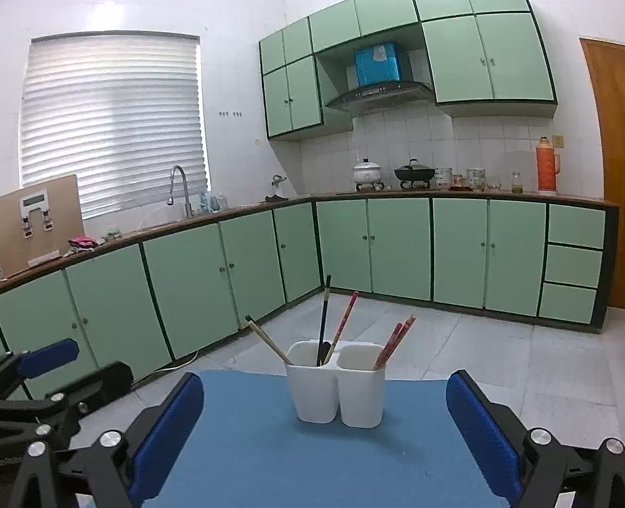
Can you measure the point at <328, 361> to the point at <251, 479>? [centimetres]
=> 21.4 centimetres.
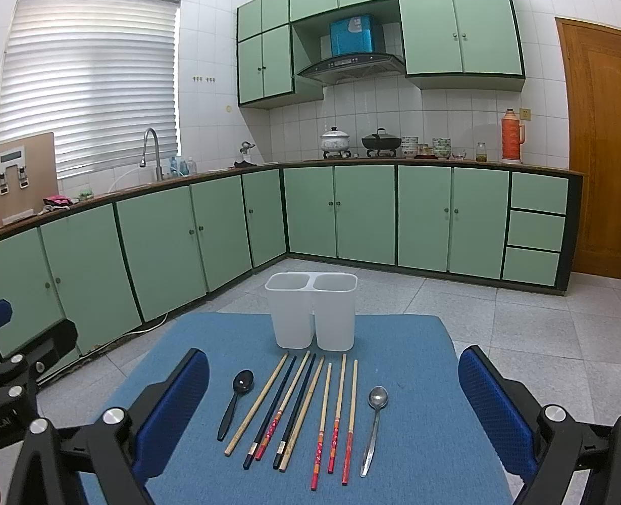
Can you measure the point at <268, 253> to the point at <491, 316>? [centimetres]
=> 163.5 centimetres.
